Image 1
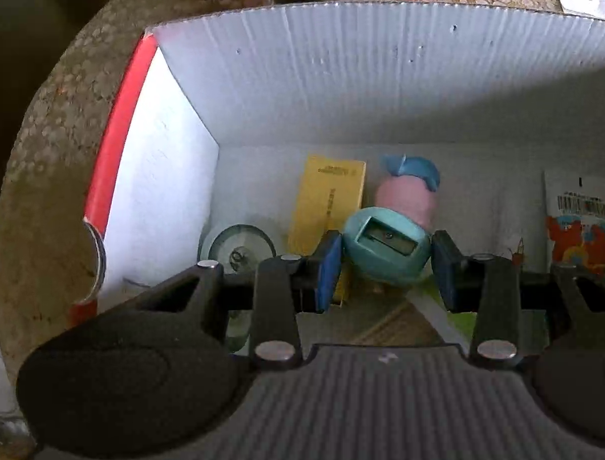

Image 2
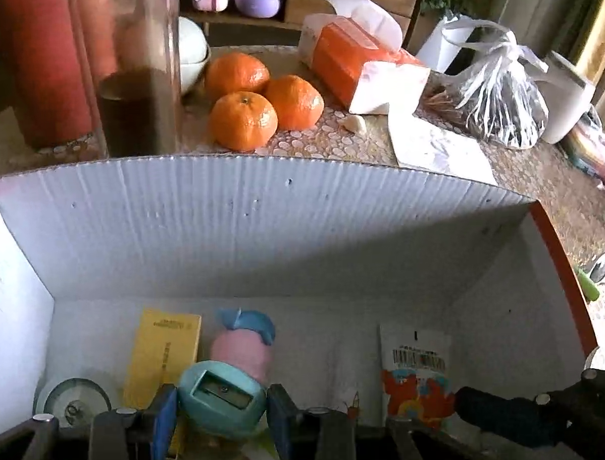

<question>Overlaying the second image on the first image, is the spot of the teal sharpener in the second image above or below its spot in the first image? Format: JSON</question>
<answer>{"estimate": "below"}</answer>
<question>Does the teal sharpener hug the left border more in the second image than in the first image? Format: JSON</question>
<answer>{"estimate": "yes"}</answer>
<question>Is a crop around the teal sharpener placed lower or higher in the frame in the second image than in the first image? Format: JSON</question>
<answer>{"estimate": "lower"}</answer>
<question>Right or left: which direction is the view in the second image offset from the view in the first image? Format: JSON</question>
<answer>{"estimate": "right"}</answer>
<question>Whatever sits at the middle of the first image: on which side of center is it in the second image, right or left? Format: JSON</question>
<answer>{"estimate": "left"}</answer>
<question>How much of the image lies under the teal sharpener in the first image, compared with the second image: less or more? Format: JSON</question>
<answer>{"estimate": "more"}</answer>
